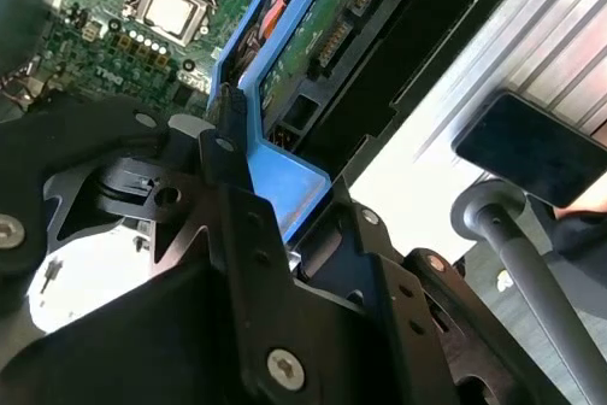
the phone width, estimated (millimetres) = 80
